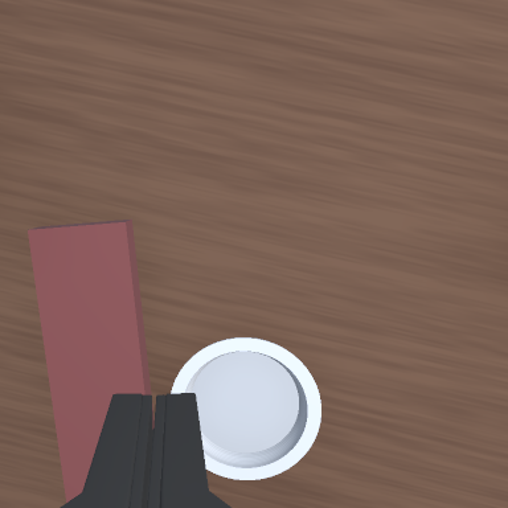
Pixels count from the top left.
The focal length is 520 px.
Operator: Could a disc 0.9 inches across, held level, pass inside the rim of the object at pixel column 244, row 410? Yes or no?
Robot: Yes
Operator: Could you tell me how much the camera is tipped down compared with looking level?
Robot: 81 degrees
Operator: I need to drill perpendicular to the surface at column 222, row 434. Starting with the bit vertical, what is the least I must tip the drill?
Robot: 0 degrees
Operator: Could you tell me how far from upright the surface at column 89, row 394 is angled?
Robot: 90 degrees
